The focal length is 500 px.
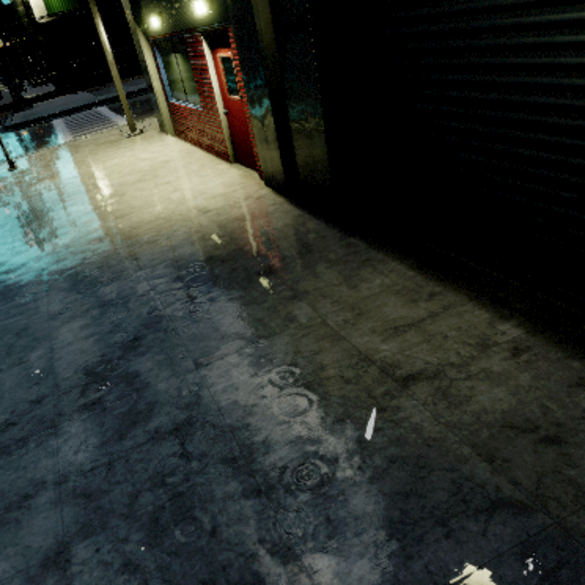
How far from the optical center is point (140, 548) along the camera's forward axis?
290cm

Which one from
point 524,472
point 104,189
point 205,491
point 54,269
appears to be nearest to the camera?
point 524,472

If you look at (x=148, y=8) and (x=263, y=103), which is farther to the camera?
(x=148, y=8)

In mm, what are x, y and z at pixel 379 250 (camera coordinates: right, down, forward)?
(940, -454, 5680)

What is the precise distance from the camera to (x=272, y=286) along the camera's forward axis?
17.7ft

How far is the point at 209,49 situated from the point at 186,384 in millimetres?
7469

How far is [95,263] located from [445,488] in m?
5.56

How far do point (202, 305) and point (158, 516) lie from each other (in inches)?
101

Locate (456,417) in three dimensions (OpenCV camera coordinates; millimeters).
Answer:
(1070, 830, 3430)

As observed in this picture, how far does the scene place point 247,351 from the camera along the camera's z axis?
445cm

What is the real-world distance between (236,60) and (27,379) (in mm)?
5986

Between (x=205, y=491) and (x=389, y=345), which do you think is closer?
(x=205, y=491)

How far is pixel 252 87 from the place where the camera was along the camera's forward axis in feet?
24.2

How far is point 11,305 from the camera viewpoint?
6139 mm

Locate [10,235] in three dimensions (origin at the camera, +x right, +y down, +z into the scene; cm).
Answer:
(-517, -105, 876)

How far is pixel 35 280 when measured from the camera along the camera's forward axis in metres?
6.71

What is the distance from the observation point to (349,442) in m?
3.38

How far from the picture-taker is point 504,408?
3443 mm

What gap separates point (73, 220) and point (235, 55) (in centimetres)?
399

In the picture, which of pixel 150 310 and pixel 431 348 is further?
pixel 150 310

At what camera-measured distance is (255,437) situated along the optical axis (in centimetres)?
354

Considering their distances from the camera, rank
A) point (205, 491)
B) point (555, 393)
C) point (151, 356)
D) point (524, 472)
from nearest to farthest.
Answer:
point (524, 472) < point (205, 491) < point (555, 393) < point (151, 356)

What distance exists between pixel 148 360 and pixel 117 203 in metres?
5.52
